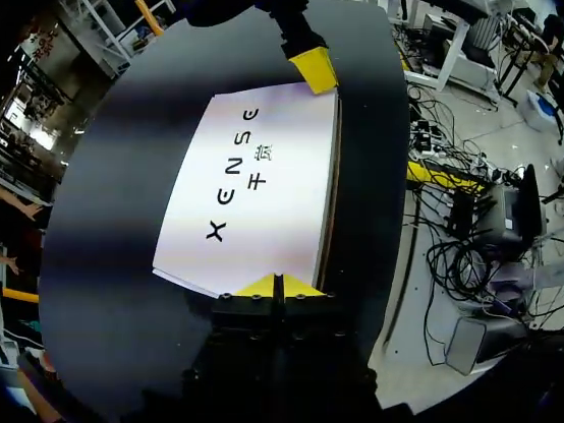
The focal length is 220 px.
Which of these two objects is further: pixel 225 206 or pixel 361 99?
pixel 361 99

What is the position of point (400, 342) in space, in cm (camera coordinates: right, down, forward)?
(48.0, 54.4, 66.0)

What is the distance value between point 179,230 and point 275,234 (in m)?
0.084

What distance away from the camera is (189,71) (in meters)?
0.302

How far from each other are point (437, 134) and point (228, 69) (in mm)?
1189

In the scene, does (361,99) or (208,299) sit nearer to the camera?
(208,299)

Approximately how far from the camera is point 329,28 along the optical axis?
10.96 inches

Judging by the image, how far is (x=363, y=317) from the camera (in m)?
0.161

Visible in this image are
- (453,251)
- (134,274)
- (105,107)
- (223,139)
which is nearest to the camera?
(223,139)

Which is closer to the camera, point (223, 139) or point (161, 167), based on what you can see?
point (223, 139)

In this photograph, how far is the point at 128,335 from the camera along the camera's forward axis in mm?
187

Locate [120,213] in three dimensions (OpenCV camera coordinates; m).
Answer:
(-0.224, 0.007, 0.238)

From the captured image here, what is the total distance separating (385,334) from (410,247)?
1.272 ft

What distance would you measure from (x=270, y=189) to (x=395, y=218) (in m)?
0.120

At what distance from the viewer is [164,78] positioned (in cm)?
31.6

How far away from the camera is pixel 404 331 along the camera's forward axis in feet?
2.192

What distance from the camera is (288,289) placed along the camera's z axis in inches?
3.92

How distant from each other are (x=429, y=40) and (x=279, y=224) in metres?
2.013

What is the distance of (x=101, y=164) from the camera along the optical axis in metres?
0.284

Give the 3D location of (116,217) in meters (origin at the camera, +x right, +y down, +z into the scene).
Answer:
(-0.233, 0.013, 0.238)

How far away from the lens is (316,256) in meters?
0.122

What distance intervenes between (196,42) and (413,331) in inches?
46.69

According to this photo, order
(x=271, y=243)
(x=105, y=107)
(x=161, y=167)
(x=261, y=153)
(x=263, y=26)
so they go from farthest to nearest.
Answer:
(x=105, y=107) → (x=263, y=26) → (x=161, y=167) → (x=261, y=153) → (x=271, y=243)
